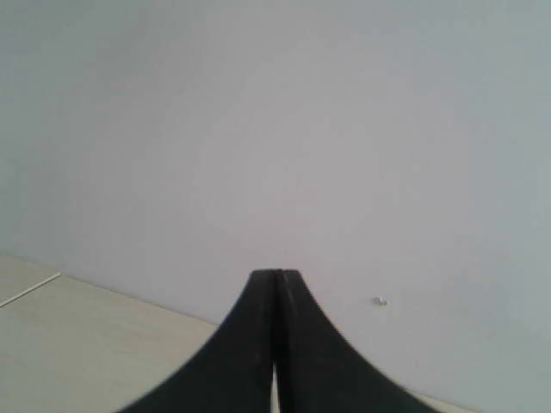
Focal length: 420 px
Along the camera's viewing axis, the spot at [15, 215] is 69 centimeters out.
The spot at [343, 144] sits 61 centimeters from the camera.
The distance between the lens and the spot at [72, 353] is 52 centimeters.
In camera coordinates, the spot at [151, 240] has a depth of 67 centimeters.
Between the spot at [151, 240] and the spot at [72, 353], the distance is 20 centimeters.
